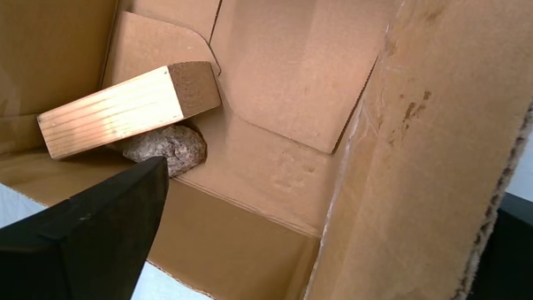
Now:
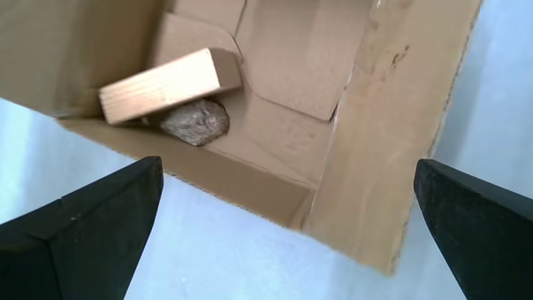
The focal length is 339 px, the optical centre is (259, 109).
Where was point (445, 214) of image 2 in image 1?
on the gripper
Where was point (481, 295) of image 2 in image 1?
on the gripper
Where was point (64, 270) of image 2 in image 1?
on the gripper
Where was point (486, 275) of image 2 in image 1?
on the gripper
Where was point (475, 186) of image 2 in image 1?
on the gripper
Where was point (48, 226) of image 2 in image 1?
on the gripper
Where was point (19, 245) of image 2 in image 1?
on the gripper
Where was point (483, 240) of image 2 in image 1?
on the gripper
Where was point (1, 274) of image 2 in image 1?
on the gripper
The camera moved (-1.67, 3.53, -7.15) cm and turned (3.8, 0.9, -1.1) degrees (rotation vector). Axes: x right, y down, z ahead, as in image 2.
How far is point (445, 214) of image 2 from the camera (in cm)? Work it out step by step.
Match in image 1: it moves with the camera, so can't triangulate
Depth ≈ 8.8 cm
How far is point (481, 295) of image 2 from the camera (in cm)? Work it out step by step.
Match in image 1: it moves with the camera, so can't triangulate
Depth ≈ 7.7 cm
